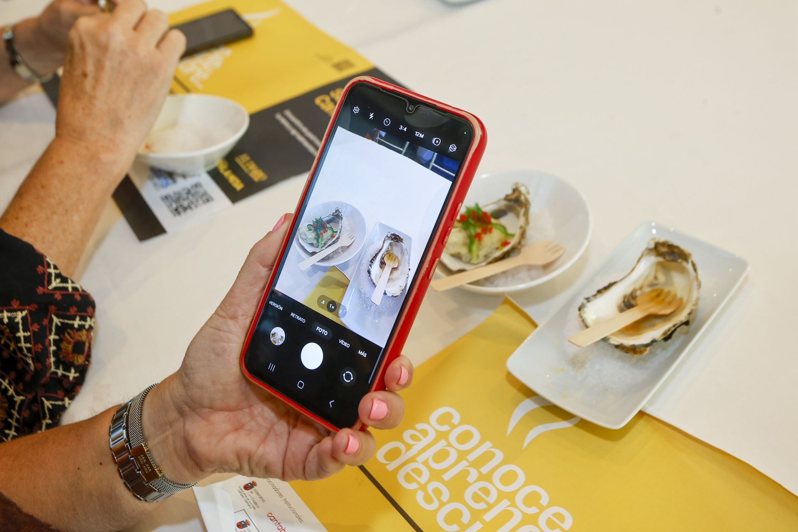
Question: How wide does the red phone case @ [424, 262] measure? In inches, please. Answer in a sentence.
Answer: I'd say 2.8 inches.

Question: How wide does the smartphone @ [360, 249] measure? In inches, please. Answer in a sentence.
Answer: I'd say 2.9 inches.

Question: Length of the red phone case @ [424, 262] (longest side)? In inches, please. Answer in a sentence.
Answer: It measures roughly 6.4 inches.

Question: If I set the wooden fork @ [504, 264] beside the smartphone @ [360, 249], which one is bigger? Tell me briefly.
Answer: the smartphone

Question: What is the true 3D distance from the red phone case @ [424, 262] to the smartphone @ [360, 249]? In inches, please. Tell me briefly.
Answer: 1.4 inches or so.

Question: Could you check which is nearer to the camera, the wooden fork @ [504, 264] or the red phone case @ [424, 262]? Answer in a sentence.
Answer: It looks like the red phone case is nearer.

